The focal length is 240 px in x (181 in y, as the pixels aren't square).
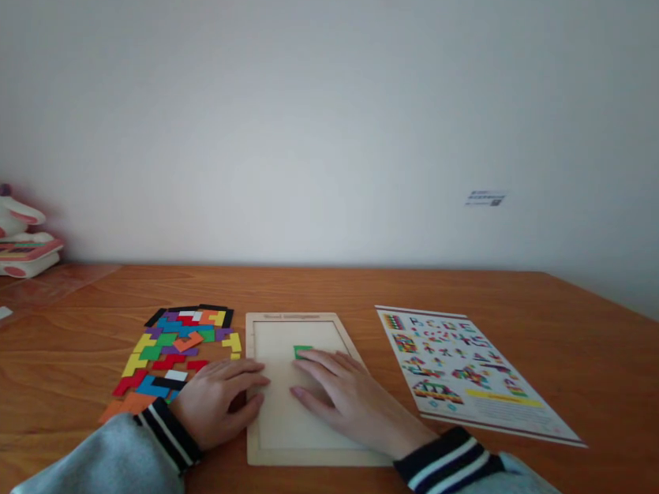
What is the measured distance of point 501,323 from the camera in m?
0.593

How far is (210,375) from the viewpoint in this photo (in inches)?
10.83

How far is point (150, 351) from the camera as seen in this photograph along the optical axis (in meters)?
0.322

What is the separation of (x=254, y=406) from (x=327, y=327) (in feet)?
0.691

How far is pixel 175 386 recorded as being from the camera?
0.940ft

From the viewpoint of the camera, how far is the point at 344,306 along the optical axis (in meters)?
0.543

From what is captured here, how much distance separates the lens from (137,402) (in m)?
0.251

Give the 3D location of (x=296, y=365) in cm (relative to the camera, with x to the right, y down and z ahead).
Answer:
(-4.9, 23.2, 36.4)

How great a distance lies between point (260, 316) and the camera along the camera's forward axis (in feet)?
1.488

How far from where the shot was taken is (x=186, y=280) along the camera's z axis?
518 mm

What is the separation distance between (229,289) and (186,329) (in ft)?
0.509

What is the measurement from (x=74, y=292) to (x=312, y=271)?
22.84 inches

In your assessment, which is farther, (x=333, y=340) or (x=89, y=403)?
(x=333, y=340)

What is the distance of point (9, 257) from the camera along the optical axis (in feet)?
1.142

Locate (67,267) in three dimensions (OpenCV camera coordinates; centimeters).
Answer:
(-72.6, 7.6, 49.4)

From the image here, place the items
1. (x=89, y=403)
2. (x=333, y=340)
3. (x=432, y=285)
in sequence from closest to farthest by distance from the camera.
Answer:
(x=89, y=403), (x=333, y=340), (x=432, y=285)

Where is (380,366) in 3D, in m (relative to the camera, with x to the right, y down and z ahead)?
(0.071, 0.240, 0.417)

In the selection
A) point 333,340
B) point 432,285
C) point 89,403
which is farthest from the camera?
point 432,285

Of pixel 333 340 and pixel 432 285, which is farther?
pixel 432 285

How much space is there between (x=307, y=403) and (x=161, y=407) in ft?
0.582

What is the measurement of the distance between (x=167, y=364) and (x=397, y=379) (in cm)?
34.1

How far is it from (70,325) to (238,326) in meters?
0.321
